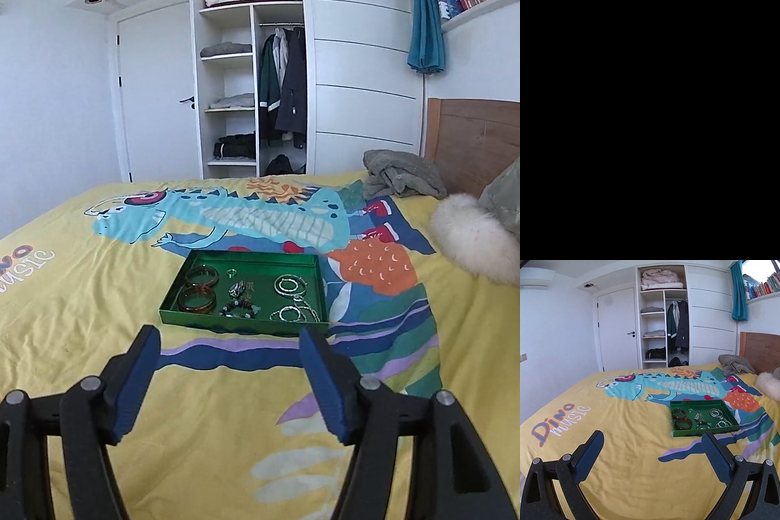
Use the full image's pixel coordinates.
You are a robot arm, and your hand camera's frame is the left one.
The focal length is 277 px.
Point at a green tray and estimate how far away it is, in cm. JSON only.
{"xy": [238, 318], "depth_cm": 46.0}
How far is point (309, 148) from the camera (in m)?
1.552
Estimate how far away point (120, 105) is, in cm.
229.4
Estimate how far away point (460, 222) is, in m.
0.415
